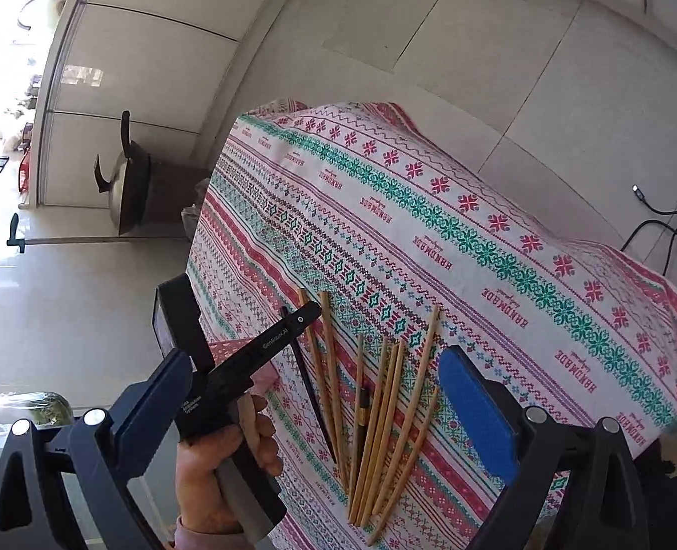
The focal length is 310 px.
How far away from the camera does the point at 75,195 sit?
0.86m

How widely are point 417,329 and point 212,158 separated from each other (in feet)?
3.89

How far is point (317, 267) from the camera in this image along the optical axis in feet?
1.09

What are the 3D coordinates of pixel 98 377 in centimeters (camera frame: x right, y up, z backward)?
(-61.3, -27.5, -58.5)

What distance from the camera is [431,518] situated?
219mm

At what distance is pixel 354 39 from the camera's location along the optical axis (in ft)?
2.04

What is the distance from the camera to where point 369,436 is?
0.27 m

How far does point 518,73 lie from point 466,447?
0.55 m

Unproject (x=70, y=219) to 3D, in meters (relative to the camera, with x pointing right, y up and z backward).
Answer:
(-1.048, 0.212, -0.853)

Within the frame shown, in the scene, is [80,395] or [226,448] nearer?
[226,448]

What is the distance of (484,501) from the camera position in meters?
0.19

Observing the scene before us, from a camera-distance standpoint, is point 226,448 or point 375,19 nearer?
point 226,448

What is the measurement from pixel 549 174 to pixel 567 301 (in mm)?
316

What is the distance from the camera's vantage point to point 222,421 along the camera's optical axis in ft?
0.63

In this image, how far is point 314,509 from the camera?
33.7 centimetres

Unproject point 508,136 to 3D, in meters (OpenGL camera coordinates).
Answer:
(0.282, 0.220, -0.409)

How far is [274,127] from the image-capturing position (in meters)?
0.40

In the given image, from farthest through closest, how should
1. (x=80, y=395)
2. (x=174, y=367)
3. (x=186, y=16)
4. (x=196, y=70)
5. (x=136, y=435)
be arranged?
1. (x=196, y=70)
2. (x=186, y=16)
3. (x=80, y=395)
4. (x=174, y=367)
5. (x=136, y=435)

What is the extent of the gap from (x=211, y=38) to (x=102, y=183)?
2.105 ft

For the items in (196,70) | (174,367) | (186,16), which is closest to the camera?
(174,367)

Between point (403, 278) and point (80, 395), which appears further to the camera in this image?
point (80, 395)

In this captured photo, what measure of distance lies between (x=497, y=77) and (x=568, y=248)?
1.363 ft

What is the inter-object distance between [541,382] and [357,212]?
0.720 feet
